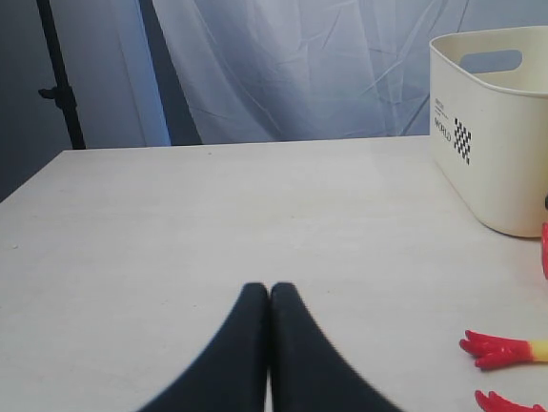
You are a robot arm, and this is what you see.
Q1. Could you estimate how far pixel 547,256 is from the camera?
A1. 39.2 cm, roughly.

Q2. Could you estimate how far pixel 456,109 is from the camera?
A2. 47.4 cm, roughly.

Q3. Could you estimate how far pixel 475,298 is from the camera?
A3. 39.7 cm, roughly.

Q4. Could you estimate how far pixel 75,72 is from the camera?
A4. 111.3 cm, roughly.

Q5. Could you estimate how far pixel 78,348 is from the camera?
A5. 38.7 cm, roughly.

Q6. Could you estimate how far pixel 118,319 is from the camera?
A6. 41.2 cm, roughly.

